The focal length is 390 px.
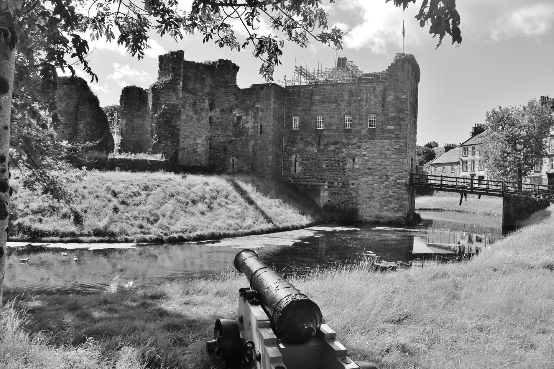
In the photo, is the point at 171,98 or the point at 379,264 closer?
the point at 379,264

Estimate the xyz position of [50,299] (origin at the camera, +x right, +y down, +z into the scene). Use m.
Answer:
(-3.95, 2.00, 6.75)

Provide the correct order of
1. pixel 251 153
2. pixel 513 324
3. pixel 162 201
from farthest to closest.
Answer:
pixel 251 153 → pixel 162 201 → pixel 513 324

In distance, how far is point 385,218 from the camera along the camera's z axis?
26016 millimetres

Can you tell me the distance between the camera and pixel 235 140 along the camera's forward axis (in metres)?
29.7

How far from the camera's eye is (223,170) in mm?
29953

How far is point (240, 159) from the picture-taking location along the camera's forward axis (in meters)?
29.5

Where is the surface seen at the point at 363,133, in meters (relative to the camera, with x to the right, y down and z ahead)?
(6.01, -3.56, 26.88)

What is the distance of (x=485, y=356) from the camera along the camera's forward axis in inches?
168

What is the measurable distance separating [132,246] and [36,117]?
34.3 feet

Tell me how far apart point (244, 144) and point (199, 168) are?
3.84 metres

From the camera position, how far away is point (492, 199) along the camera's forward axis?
39812mm

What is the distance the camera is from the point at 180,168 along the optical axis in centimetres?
2716

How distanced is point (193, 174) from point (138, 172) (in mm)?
3821

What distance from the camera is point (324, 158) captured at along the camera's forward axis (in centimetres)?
2817

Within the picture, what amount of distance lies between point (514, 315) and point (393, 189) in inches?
808

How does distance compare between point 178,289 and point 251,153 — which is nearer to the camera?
point 178,289

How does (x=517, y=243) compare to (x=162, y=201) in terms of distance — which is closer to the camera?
(x=517, y=243)

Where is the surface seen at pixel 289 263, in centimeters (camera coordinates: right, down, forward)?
(41, 254, 1254)

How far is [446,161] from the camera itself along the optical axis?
62094 mm

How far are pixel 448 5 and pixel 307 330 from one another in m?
2.84

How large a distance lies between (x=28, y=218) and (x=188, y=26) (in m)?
13.3

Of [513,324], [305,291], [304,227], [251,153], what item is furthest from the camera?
[251,153]
